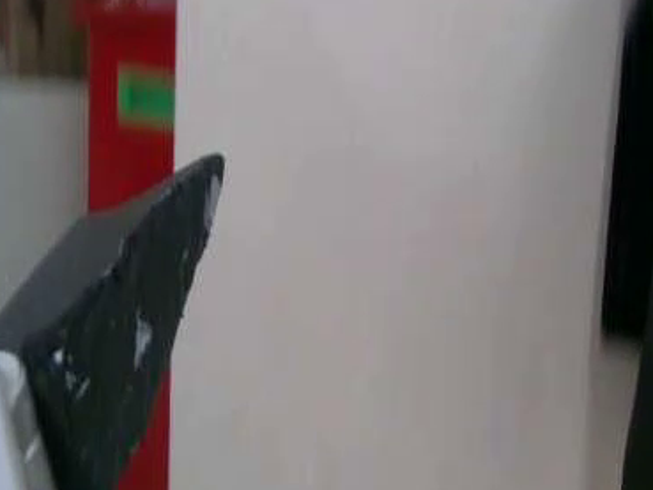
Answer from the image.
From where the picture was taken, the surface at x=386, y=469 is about 56.5 centimetres away.
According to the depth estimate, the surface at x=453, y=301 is 52.3 centimetres from the camera.
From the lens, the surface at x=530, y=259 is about 50.2 centimetres away.
